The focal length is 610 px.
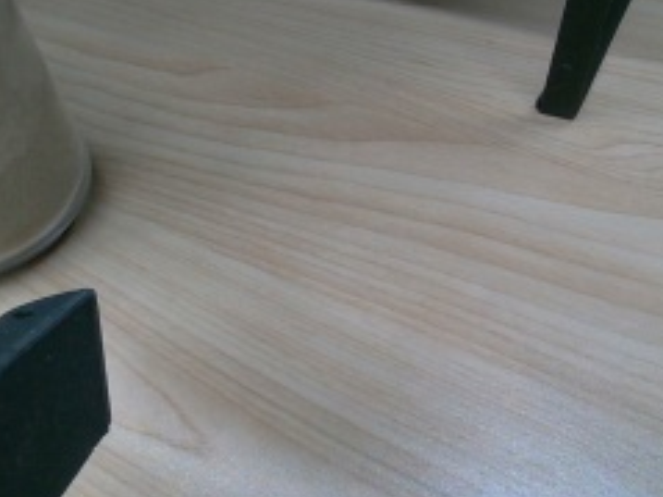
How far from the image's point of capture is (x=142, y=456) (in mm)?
103

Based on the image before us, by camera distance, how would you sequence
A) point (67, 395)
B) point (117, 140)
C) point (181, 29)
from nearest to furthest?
1. point (67, 395)
2. point (117, 140)
3. point (181, 29)

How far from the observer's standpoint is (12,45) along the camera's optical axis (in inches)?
4.69

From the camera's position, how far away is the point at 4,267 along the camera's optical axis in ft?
0.425

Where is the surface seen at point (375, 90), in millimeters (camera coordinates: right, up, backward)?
(14, 48, -187)

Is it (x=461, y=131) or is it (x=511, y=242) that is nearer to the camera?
(x=511, y=242)

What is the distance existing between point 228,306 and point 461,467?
5.6 cm

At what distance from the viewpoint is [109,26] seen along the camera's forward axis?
0.729 ft

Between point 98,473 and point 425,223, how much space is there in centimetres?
8.7

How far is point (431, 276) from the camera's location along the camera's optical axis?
132 mm

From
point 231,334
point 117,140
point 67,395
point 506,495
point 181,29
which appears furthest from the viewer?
point 181,29

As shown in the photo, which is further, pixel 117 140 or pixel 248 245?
pixel 117 140

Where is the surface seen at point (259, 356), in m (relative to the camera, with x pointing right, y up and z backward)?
(-0.014, -0.021, -0.117)

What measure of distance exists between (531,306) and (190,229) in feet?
0.259

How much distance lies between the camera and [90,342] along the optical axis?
0.249ft

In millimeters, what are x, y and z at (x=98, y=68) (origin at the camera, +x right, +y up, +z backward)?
(-76, 59, -200)

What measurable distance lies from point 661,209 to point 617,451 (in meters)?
0.070

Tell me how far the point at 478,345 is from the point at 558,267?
3.0cm

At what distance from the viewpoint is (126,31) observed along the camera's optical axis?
21.8 cm

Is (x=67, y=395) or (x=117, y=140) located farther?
(x=117, y=140)

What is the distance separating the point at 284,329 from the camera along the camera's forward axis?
0.122 m

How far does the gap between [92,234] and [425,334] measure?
0.081 meters

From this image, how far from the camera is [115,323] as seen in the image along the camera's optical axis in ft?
0.406
